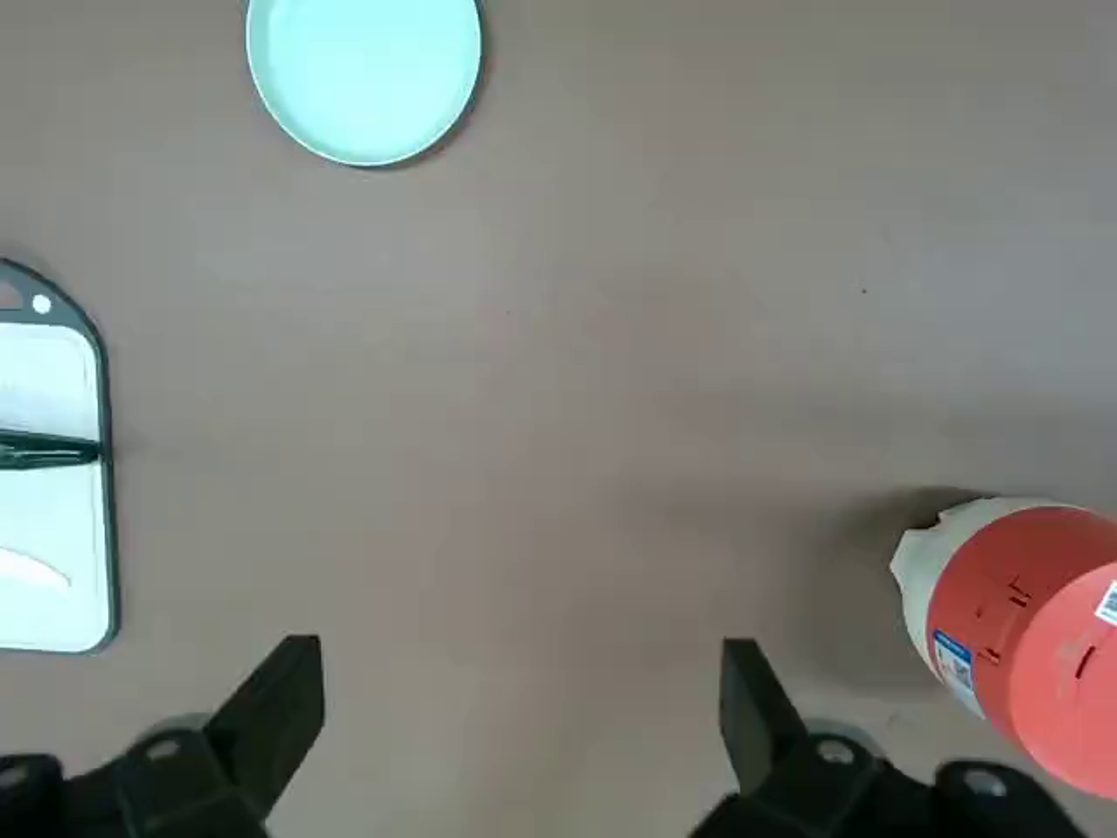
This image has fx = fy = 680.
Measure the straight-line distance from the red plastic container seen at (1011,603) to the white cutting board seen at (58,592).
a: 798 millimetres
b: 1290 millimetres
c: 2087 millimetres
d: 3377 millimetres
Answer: a
